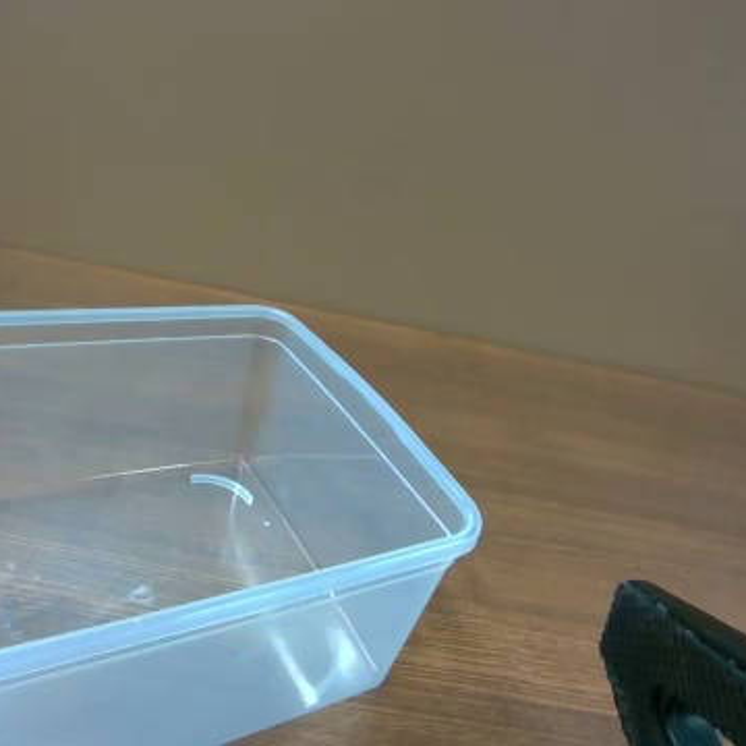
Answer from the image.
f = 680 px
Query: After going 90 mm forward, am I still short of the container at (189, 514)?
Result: yep
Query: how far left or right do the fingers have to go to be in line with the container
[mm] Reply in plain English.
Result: 55 mm left, approximately.
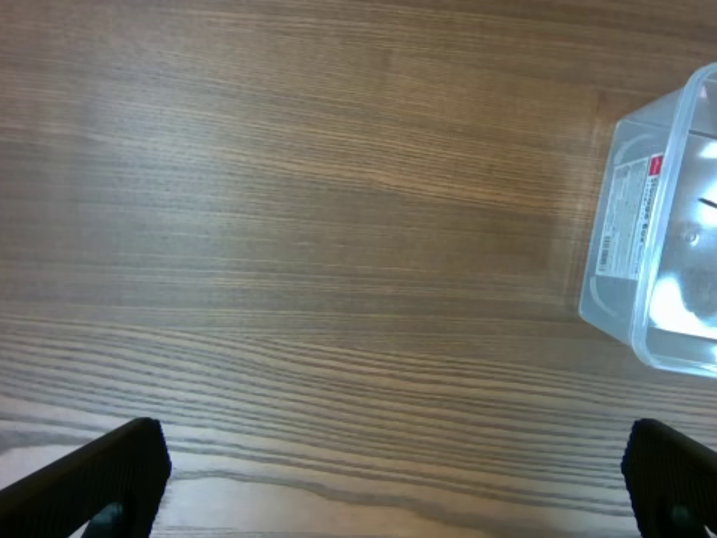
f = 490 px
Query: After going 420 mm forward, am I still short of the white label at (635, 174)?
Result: nope
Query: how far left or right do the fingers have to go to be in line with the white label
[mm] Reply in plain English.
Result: 162 mm right, approximately.
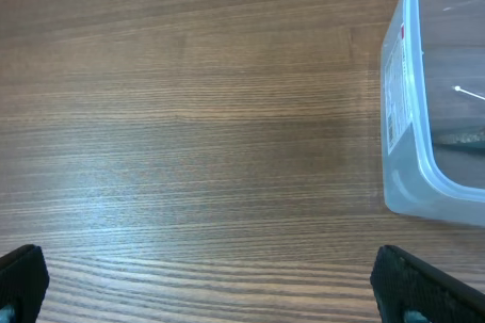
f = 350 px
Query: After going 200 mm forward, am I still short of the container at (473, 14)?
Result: yep
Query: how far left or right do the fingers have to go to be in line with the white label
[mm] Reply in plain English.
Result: 130 mm right, approximately.
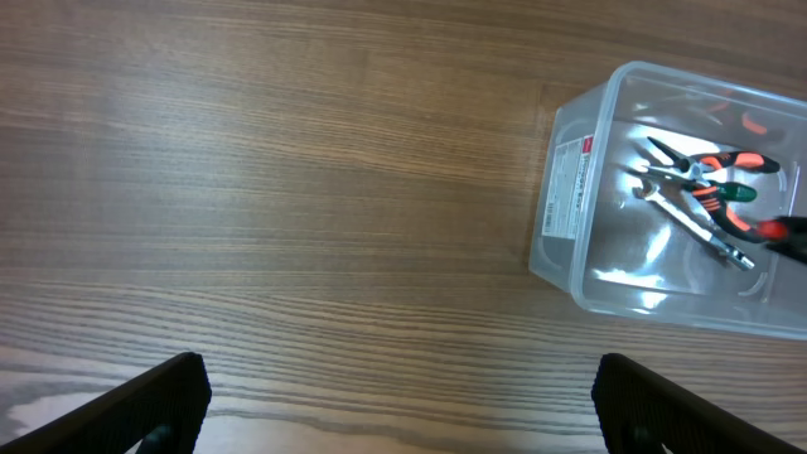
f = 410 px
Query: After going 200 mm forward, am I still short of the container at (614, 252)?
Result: yep
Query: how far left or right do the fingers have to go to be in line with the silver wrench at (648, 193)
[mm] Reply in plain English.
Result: 246 mm right, approximately.
